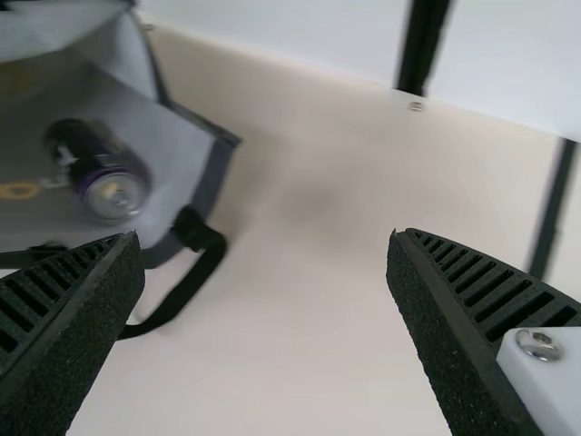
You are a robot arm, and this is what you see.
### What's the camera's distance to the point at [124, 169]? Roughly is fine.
34 centimetres

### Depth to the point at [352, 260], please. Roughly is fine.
36 centimetres

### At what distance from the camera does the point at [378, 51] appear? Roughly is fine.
42 centimetres

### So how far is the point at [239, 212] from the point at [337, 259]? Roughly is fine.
12 centimetres

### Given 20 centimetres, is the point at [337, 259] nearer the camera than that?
no

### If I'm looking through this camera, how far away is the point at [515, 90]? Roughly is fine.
37 centimetres

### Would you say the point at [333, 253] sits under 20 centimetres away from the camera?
no

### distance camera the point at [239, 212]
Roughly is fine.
39 centimetres

